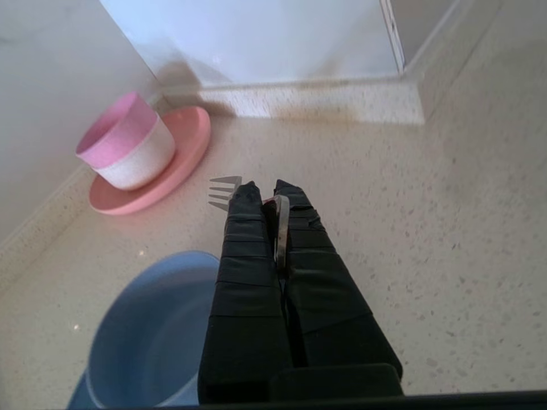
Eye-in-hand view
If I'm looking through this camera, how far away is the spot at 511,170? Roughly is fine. about 27 cm
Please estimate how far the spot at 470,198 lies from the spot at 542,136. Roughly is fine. about 7 cm
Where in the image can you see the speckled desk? 446,228
